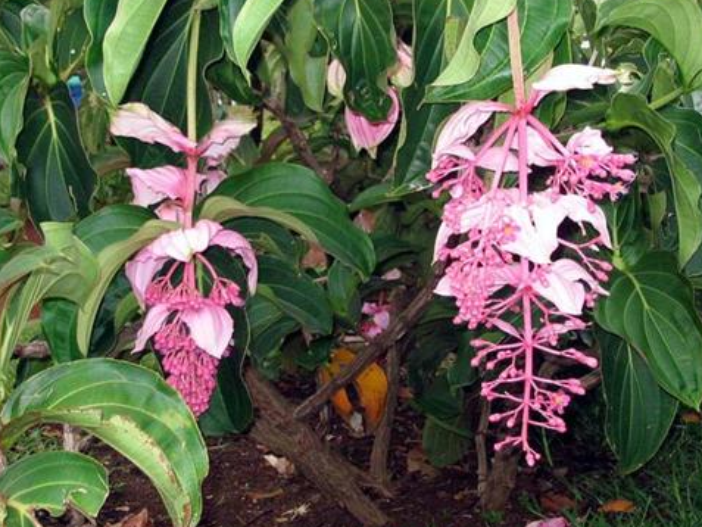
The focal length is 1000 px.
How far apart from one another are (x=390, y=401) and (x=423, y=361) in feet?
0.46

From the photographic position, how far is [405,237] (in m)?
1.63

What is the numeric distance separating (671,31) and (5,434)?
76 cm

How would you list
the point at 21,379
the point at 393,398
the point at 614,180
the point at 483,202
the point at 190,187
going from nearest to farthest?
the point at 483,202 < the point at 190,187 < the point at 614,180 < the point at 21,379 < the point at 393,398

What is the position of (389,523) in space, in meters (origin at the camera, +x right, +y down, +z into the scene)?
(0.07, 0.49, 1.91)

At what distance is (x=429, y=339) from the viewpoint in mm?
1870

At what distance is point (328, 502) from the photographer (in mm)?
2017

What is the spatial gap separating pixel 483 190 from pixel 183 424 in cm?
31

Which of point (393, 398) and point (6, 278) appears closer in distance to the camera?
point (6, 278)

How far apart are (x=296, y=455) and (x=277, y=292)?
525 millimetres

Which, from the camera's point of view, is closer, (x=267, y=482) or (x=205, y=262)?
(x=205, y=262)

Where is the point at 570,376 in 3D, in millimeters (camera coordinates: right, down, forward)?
(453, 232, 2059)

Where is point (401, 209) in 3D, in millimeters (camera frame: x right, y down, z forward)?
(82, -88, 1636)

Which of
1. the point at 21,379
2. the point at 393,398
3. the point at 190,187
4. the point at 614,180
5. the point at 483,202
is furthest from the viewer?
the point at 393,398

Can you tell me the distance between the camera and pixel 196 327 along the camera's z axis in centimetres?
103

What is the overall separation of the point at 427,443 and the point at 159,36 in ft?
4.04

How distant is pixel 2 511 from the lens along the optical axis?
0.86 meters

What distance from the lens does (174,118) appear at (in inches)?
42.3

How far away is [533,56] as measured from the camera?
75 cm

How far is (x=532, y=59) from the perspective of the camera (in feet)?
2.46

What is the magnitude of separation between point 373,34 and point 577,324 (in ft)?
1.16

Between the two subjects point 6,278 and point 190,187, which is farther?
point 190,187

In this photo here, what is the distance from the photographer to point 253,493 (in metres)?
2.10
